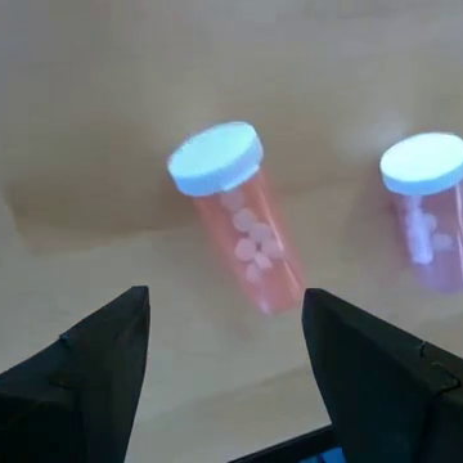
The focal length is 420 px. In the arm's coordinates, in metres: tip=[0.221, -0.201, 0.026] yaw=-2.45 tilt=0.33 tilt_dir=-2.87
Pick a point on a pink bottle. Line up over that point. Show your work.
Pink bottle: at (206, 174)
Going straight down, the gripper lands at: (171, 207)
Error right in the picture ≈ 0.007 m
Error up in the picture ≈ 0.021 m
Picture right, in the arm's axes = (cos(yaw), sin(yaw)) = (cos(-2.45), sin(-2.45)) = (-0.770, -0.638)
Picture up, in the arm's axes = (-sin(yaw), cos(yaw)) = (0.638, -0.770)
Move = error right · picture right + error up · picture up = 0.007 · (-0.770, -0.638) + 0.021 · (0.638, -0.770) = (0.008, -0.021) m
Goal = tip + move = (0.221, -0.201) + (0.008, -0.021) = (0.229, -0.222) m
Distance to move = √(0.008² + (-0.021)²) = 0.022 m
Already lined up (within 0.02 m)? 0.022 ≥ 0.02, so no
